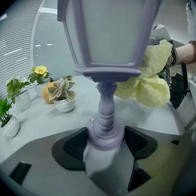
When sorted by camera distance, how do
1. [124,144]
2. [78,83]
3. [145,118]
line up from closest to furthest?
[124,144] → [145,118] → [78,83]

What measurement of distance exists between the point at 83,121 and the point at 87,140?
52 millimetres

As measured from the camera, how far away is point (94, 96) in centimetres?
24.4

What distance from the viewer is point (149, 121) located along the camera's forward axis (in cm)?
11.1

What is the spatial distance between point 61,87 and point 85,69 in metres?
0.130

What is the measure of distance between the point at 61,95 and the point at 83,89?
182mm

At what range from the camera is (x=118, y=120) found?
98mm

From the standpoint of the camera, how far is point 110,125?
0.068 meters

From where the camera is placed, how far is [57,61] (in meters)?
0.578

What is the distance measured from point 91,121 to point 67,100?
0.085 metres

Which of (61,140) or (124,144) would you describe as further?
(124,144)

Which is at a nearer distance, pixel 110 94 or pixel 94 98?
pixel 110 94

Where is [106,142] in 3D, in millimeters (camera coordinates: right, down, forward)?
(11, 63, 68)

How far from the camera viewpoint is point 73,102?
157mm

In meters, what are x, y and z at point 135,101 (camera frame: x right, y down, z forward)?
(0.146, 0.014, 0.197)

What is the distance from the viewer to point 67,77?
331mm

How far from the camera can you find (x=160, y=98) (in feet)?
0.175
